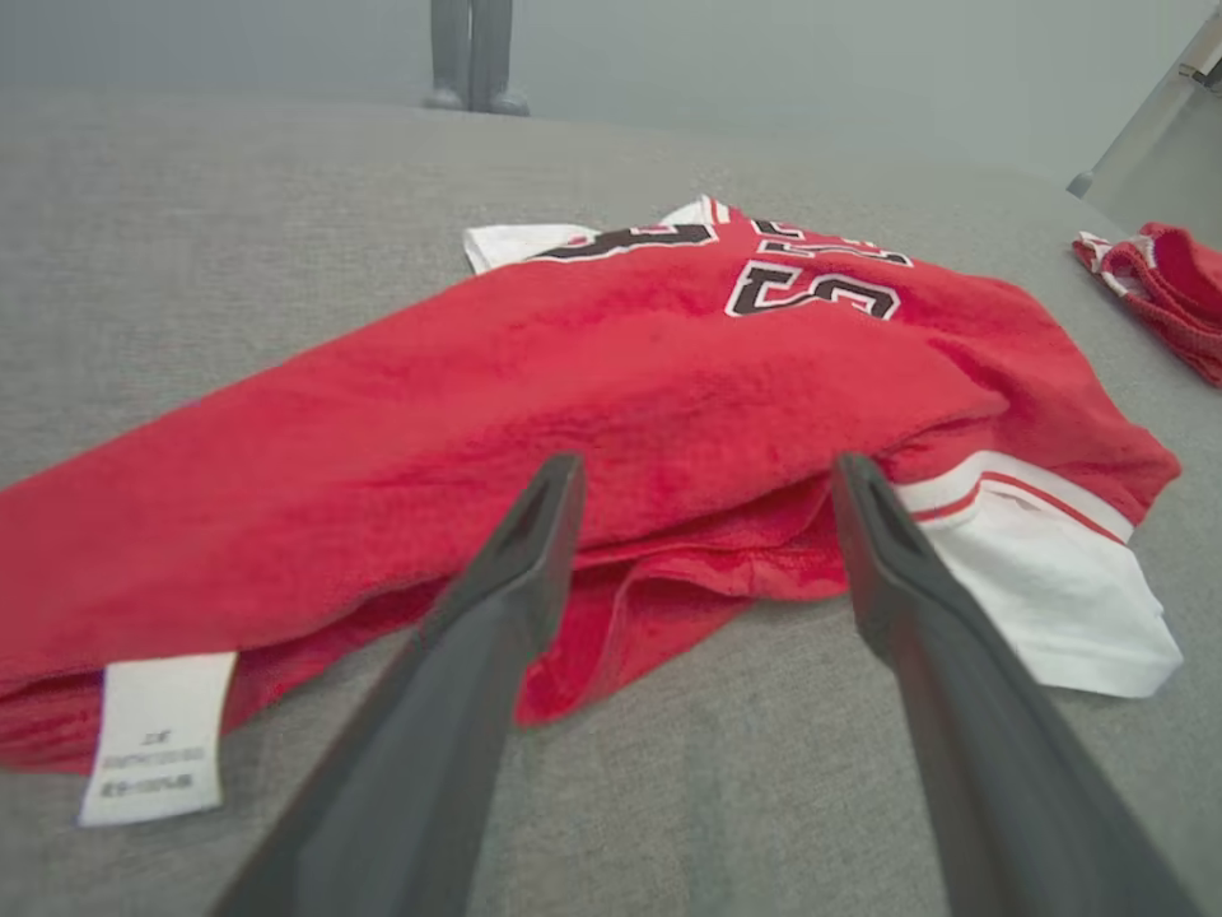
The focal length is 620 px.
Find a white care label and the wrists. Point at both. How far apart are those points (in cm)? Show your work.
White care label: pixel (157, 731), depth ≈ 12.1 cm
Wrists: pixel (1206, 306), depth ≈ 39.0 cm
Offset in the image plane ≈ 46.4 cm
Depth offset = 39.0 - 12.1 = 26.9 cm
Distance = sqrt(offset in the image plane^2 + depth offset^2) = sqrt(46.4^2 + 26.9^2) = 53.6 cm
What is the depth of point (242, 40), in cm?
52.1
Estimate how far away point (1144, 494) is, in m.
0.260
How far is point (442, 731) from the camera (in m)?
0.064
